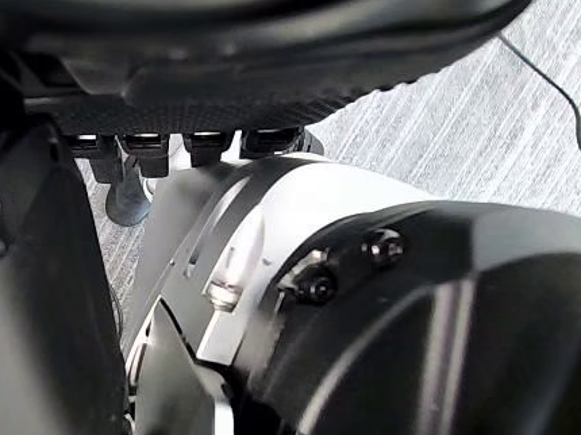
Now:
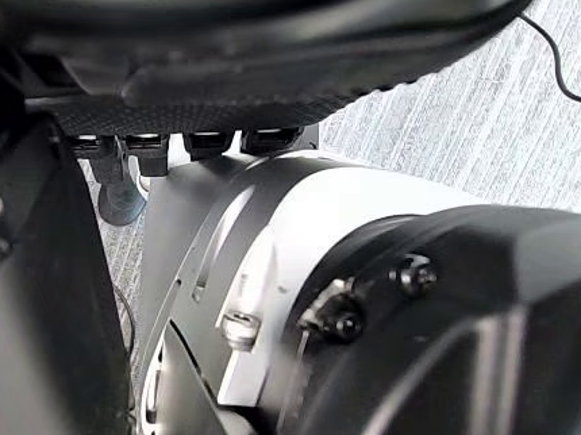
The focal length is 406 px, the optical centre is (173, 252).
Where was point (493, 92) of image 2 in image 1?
[505, 151]
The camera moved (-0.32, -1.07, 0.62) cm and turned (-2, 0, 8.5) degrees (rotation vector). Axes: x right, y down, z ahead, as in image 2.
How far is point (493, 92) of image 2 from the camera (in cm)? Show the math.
In image 1: (505, 151)
Lens distortion: small
Without the rotation = (505, 151) rotated by (2, 0, -8.5) degrees = (489, 87)
Shift in y = 87 - 92 = -5 px, too small to triangulate
Depth ≈ 61.8 cm
